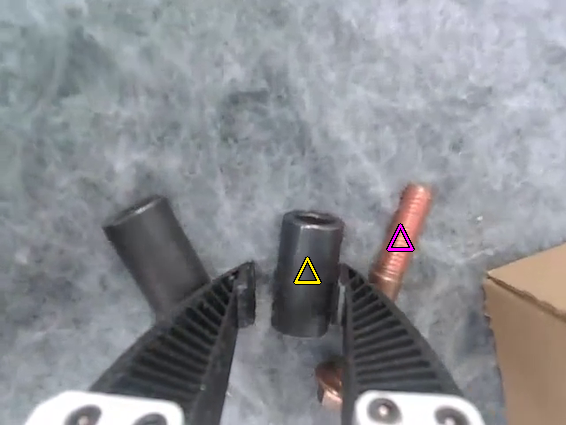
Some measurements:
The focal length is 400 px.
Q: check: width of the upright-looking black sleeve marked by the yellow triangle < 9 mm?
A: No
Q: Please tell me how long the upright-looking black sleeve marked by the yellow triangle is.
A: I'd put the upright-looking black sleeve marked by the yellow triangle at 39 mm.
